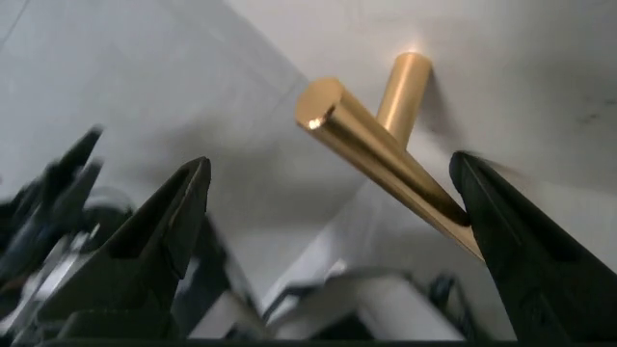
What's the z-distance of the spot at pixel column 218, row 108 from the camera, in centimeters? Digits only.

60.1

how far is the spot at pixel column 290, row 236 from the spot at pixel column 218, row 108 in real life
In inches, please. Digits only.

17.8

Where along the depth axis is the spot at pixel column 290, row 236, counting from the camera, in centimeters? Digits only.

91.2

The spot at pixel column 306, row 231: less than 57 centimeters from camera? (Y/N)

N

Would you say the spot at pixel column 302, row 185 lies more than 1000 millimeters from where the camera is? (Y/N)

N

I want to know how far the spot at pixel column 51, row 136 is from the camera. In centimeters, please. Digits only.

52.9

